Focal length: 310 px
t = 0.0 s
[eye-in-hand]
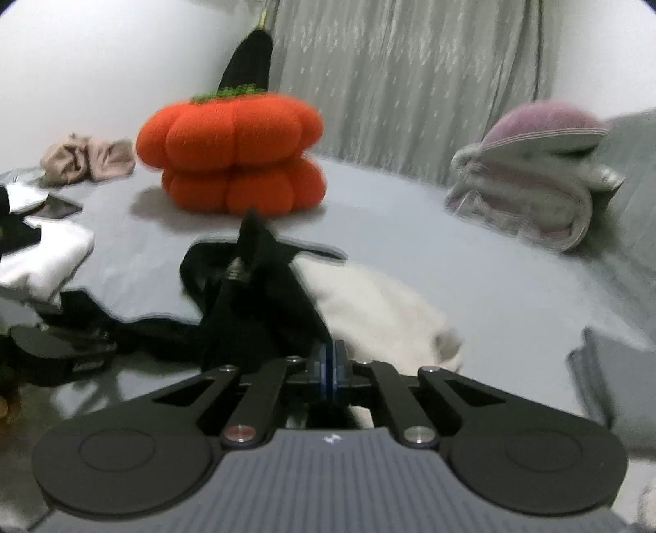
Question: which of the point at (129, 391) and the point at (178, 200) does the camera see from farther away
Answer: The point at (178, 200).

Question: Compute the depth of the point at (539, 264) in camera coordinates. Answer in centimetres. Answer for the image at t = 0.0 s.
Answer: About 61 centimetres.

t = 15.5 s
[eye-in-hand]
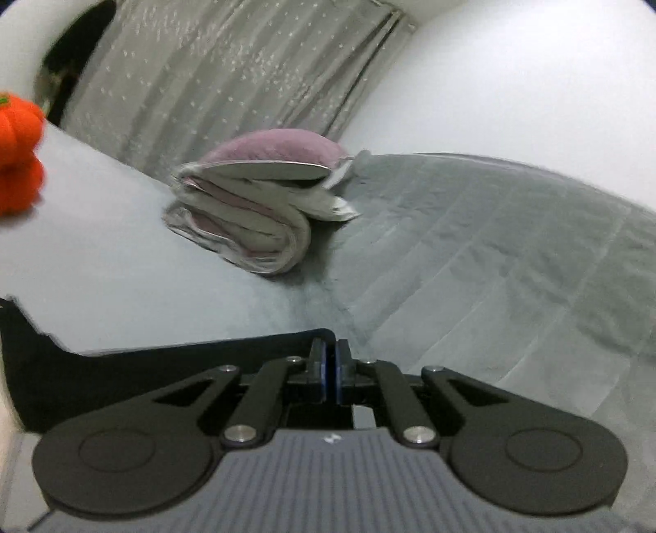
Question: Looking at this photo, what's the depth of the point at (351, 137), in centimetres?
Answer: About 211 centimetres.

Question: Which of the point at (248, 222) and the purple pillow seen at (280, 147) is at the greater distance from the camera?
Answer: The point at (248, 222).

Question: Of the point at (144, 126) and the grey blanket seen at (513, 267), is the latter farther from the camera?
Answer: No.

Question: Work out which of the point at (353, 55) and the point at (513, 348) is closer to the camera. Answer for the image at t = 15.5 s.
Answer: The point at (513, 348).

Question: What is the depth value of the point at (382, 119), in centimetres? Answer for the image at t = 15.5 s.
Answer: About 172 centimetres.

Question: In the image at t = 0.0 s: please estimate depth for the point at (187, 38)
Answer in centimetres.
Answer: About 158 centimetres.

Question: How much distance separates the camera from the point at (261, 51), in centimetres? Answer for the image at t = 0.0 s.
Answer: About 206 centimetres.

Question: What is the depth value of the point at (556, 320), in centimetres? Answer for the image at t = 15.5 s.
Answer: About 33 centimetres.

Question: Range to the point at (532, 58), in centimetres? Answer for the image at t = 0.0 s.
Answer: About 149 centimetres.

